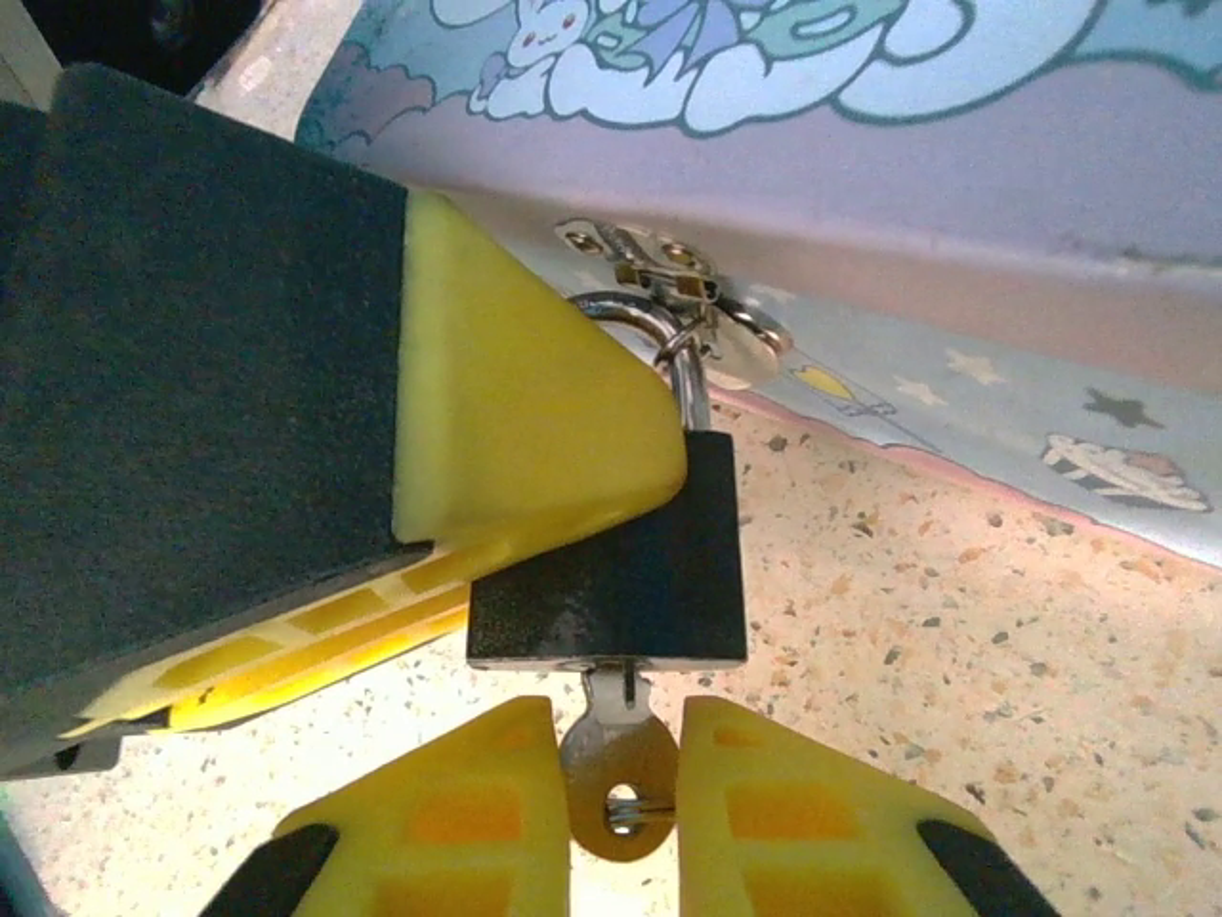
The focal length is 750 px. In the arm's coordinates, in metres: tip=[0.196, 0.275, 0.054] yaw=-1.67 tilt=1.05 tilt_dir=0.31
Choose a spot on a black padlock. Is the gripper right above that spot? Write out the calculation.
Black padlock: at (646, 591)
Going straight down, the gripper lands at: (624, 743)
Gap right in the image: about 0.012 m
Gap up in the image: about 0.014 m
Image right, in the arm's axes = (cos(yaw), sin(yaw)) = (cos(-1.67), sin(-1.67)) = (-0.099, -0.995)
Image up, in the arm's axes = (-sin(yaw), cos(yaw)) = (0.995, -0.099)
Move = gap right * image right + gap up * image up = 0.012 * (-0.099, -0.995) + 0.014 * (0.995, -0.099) = (0.013, -0.013) m
Target = tip + move = (0.196, 0.275) + (0.013, -0.013) = (0.209, 0.262) m
Distance to move = sqrt(0.013^2 + (-0.013)^2) = 0.018 m
Lined up (within 0.02 m)? 0.018 < 0.02, so yes
